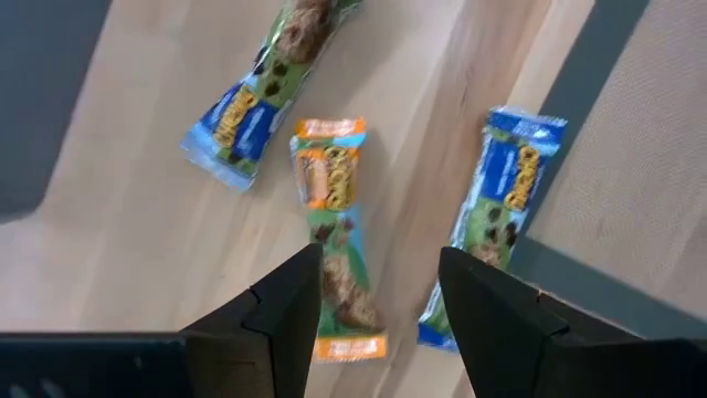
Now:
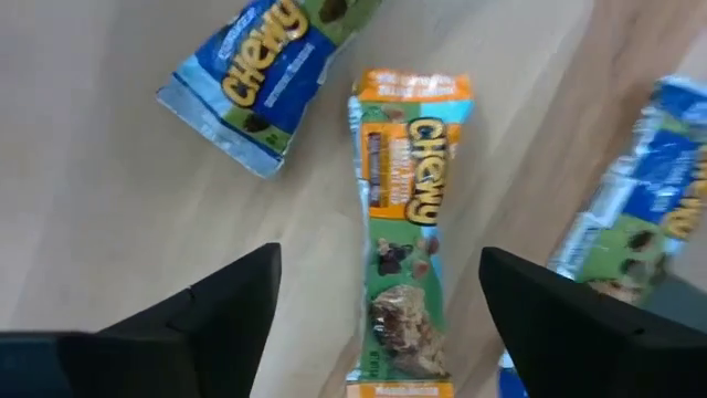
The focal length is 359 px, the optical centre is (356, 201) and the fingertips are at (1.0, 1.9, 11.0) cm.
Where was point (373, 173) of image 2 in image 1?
[305, 181]
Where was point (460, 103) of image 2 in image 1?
[357, 135]
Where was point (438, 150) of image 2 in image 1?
[343, 164]
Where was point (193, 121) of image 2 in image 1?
[198, 159]
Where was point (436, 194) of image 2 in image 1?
[344, 190]
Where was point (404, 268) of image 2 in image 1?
[330, 241]
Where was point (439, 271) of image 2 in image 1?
[357, 243]
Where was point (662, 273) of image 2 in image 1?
[512, 235]
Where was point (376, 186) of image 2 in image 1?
[307, 189]
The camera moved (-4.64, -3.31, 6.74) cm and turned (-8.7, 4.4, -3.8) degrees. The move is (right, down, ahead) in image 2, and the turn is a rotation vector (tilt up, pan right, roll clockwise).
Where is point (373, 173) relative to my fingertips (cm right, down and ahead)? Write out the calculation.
In image 1: (305, 181)
Lens distortion: small
Corrected for the turn = (305, 181) rotated by (8.7, -4.4, 3.8) degrees = (278, 120)
Disparity in x = 278 - 373 = -95 px
Pixels from centre = 278 - 356 = -78 px
Depth = (focal length * move right - pixels from centre * move ahead) / disparity = (359 * (-4.64) - (-78) * 6.74) / (-95) = (-1665.76 - (-525.72)) / (-95) = -1140.04 / (-95) = 12.0 cm
Right of the camera = (x - centre x) * depth / focal length = (373 - 356) * 12.0 / 359 = 0.6 cm
Down from the camera = (y - centre y) * depth / focal length = (173 - 201) * 12.0 / 359 = -0.9 cm
Offset = (right, down, depth) - fingertips = (0.6, -0.9, 12.0) - (1.0, 1.9, 11.0) = (-0.4, -2.8, 1.0) cm
Between the fingers? no
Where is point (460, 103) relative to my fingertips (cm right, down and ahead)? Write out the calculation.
In image 1: (357, 135)
Lens distortion: small
Corrected for the turn = (357, 135) rotated by (8.7, -4.4, 3.8) degrees = (335, 76)
Disparity in x = 335 - 460 = -125 px
Pixels from centre = 335 - 356 = -21 px
Depth = (focal length * move right - pixels from centre * move ahead) / disparity = (359 * (-4.64) - (-21) * 6.74) / (-125) = (-1665.76 - (-141.54)) / (-125) = -1524.22 / (-125) = 12.2 cm
Right of the camera = (x - centre x) * depth / focal length = (460 - 356) * 12.2 / 359 = 3.5 cm
Down from the camera = (y - centre y) * depth / focal length = (103 - 201) * 12.2 / 359 = -3.3 cm
Offset = (right, down, depth) - fingertips = (3.5, -3.3, 12.2) - (1.0, 1.9, 11.0) = (2.5, -5.2, 1.2) cm
Between the fingers? no
